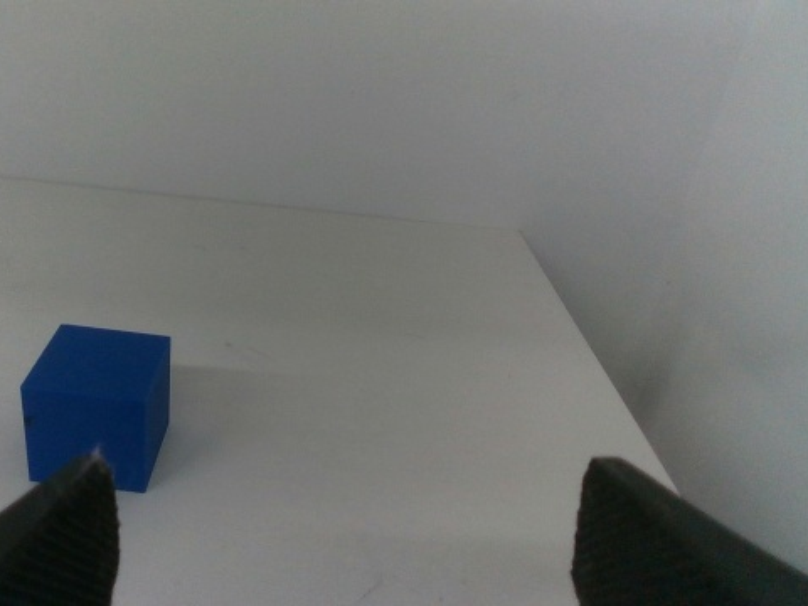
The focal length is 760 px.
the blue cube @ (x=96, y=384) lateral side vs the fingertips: left
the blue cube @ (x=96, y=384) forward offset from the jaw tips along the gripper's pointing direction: 7.3 inches
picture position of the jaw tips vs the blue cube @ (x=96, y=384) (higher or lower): lower
